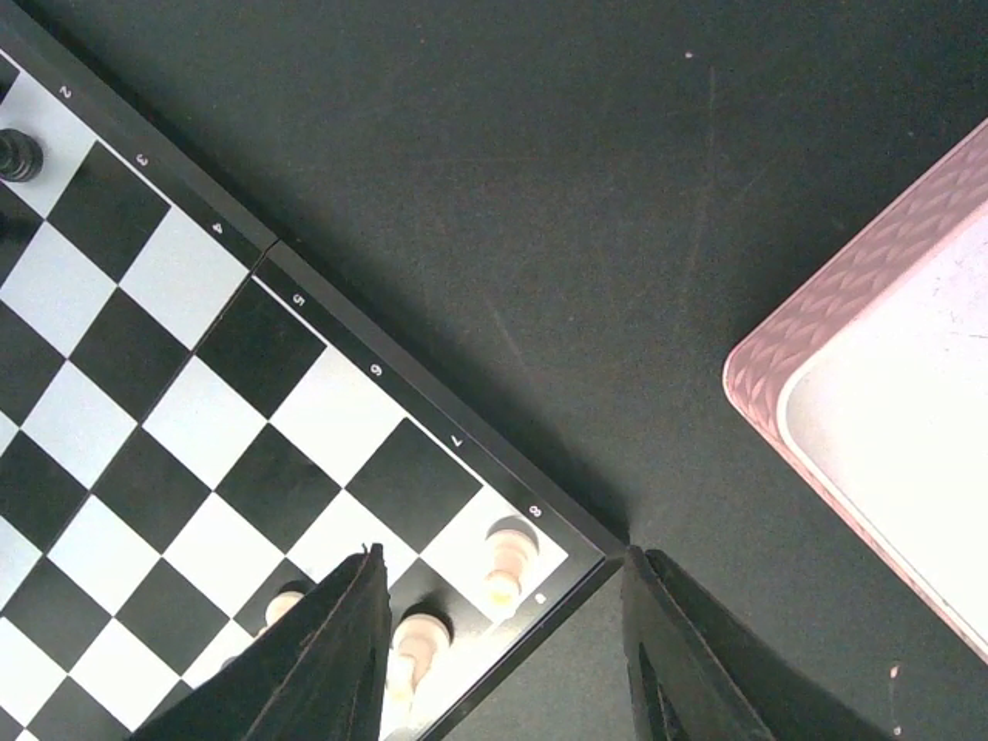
(1) Is the pinkish tray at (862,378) sitting left or right of the fingertips?
Solution: Easy: right.
(2) For alignment with the board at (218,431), would you move the gripper left or right?
Solution: Confirmed: left.
(3) How far away along the pointing direction is the board from the gripper fingertips in centimetres?
Solution: Around 8.9 cm forward.
